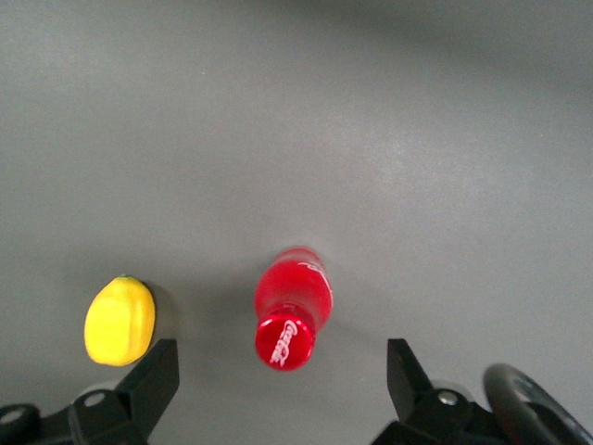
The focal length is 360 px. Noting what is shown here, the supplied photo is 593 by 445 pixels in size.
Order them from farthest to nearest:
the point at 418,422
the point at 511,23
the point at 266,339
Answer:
the point at 511,23 > the point at 266,339 > the point at 418,422

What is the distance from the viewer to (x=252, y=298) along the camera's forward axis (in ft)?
1.097

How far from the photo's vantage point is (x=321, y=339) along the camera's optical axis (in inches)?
13.12

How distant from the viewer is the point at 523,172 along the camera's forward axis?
32.6 centimetres

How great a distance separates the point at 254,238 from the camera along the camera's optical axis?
33.3 cm

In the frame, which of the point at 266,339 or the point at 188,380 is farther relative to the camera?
the point at 188,380

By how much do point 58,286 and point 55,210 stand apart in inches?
2.86

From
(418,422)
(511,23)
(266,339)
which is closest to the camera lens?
(418,422)

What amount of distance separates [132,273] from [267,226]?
0.446ft

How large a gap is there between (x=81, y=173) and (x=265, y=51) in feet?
0.679

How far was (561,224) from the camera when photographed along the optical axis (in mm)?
327

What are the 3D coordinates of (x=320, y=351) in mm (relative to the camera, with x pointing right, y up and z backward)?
(18, -121, -334)

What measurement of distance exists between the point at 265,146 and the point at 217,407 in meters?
0.252

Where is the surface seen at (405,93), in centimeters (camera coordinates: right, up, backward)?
(9.6, 11.9, -32.6)

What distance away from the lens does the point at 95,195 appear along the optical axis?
0.334 metres

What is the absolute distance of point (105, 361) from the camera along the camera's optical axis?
301 mm

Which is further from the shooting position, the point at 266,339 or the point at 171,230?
the point at 171,230

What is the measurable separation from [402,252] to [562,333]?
169 millimetres

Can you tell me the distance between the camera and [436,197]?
0.328 metres

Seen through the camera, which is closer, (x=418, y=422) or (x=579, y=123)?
(x=418, y=422)

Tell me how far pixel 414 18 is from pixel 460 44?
1.88 inches

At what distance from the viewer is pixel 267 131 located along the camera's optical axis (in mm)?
329

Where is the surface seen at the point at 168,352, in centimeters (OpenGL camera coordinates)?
(-4.9, -4.8, -13.1)
